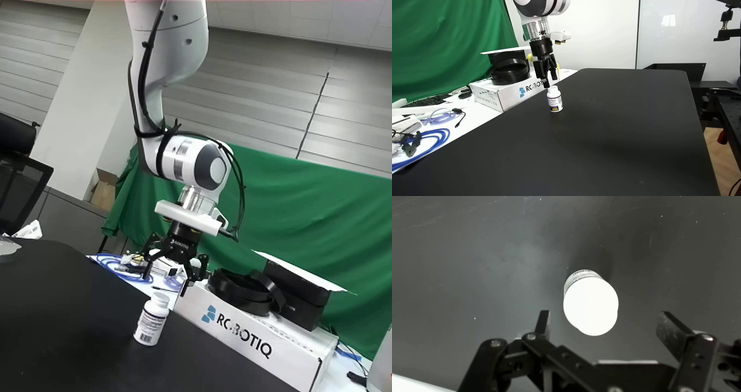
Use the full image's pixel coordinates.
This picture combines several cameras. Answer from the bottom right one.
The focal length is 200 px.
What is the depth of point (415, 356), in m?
0.294
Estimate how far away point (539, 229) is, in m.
0.249
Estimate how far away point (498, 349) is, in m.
0.101
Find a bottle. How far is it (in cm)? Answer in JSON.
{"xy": [591, 305], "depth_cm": 18.6}
